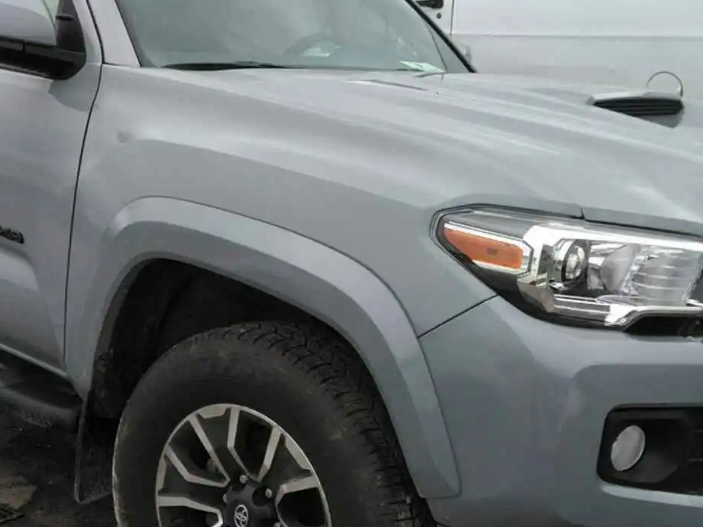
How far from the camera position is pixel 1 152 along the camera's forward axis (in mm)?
2593

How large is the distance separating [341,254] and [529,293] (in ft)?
1.19

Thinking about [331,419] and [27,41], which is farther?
[27,41]

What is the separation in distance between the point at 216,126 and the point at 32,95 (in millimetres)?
646

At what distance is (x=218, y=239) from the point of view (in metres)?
2.10

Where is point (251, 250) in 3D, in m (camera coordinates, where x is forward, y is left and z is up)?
(2.04, 0.21, 0.03)

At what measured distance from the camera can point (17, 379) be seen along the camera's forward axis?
2722 mm

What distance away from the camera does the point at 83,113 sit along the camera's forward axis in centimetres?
244

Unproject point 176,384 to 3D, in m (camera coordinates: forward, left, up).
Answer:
(2.19, 0.39, -0.27)

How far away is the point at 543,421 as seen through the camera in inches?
69.7

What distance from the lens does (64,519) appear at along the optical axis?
2.99 meters

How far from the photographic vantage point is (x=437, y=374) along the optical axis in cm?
183

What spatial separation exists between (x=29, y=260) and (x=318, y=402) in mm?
1012

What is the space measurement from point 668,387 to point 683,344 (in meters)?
0.09

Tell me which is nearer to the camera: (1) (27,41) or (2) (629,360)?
(2) (629,360)

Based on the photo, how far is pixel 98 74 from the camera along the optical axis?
2.46 metres

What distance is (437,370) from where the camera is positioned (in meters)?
1.83

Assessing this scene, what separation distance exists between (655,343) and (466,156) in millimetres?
484

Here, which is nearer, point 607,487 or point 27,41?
point 607,487

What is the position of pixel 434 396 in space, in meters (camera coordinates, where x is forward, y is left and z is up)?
(1.83, -0.15, -0.24)

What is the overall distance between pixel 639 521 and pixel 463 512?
1.01ft
